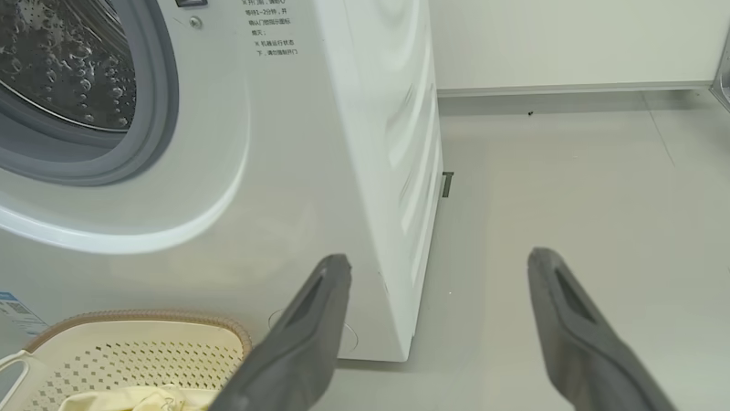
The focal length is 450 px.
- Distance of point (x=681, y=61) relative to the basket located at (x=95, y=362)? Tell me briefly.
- The distance is about 44.0 in.
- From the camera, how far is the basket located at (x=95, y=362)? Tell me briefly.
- It's roughly 23.8 in from the lens.
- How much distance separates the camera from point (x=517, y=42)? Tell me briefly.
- I'd estimate 35.2 in.
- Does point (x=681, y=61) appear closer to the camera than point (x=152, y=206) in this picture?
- no
